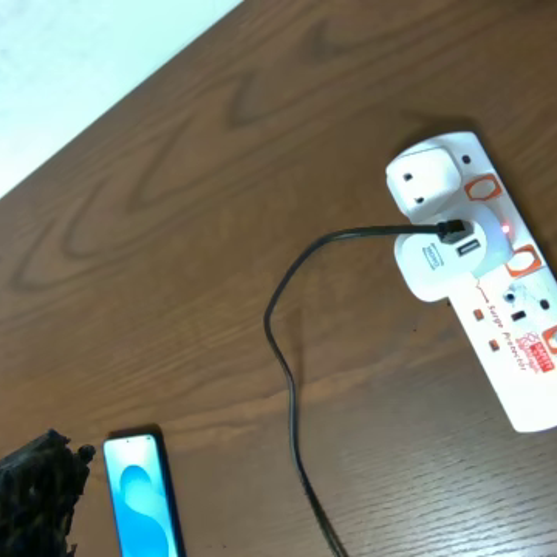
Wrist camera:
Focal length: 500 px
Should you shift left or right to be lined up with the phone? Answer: Left
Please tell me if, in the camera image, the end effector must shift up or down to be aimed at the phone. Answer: Down
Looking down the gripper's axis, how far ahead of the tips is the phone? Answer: 28.0 cm
